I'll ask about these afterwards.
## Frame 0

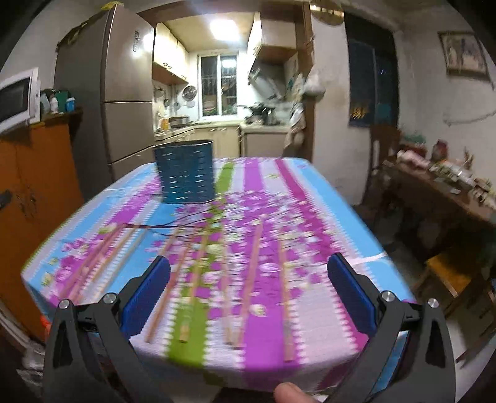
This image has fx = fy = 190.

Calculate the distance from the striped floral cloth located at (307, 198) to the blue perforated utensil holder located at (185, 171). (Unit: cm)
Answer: Best guess: 30 cm.
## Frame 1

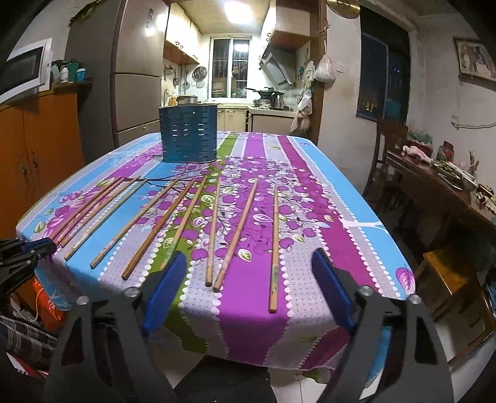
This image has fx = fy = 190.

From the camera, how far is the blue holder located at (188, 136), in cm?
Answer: Roughly 41 cm from the viewpoint.
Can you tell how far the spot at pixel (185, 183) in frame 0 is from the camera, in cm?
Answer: I'd estimate 43 cm.
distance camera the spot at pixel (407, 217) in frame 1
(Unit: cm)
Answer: Its depth is about 132 cm.
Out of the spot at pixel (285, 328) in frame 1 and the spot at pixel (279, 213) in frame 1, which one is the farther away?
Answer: That's the spot at pixel (279, 213) in frame 1.
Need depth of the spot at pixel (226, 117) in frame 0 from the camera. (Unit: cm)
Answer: 344 cm, roughly.
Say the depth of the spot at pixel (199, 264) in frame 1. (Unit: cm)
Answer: Approximately 19 cm.
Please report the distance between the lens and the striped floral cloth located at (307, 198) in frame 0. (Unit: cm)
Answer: Close to 46 cm.
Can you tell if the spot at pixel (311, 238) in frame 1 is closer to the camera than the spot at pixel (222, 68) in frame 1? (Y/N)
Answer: Y
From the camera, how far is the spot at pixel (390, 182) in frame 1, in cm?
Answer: 136 cm.
